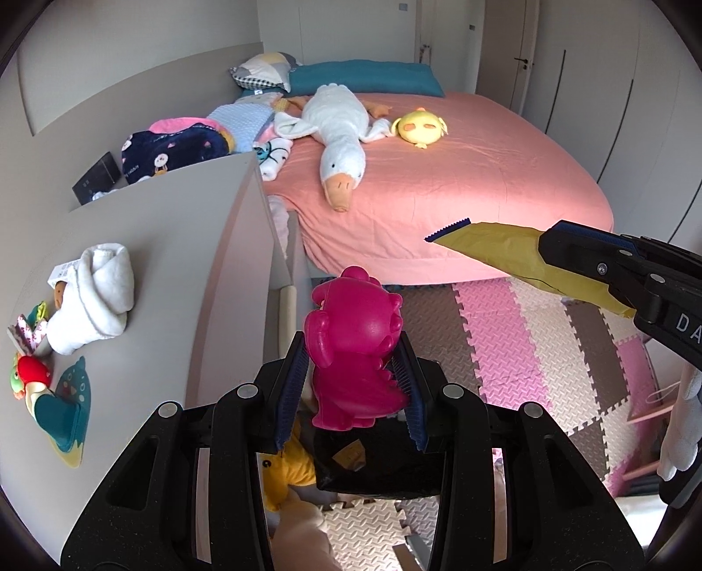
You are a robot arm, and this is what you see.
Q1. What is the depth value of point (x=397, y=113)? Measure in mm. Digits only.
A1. 1185

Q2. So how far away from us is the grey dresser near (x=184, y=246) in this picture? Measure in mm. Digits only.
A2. 228

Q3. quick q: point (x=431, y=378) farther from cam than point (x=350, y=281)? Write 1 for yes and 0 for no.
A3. 0

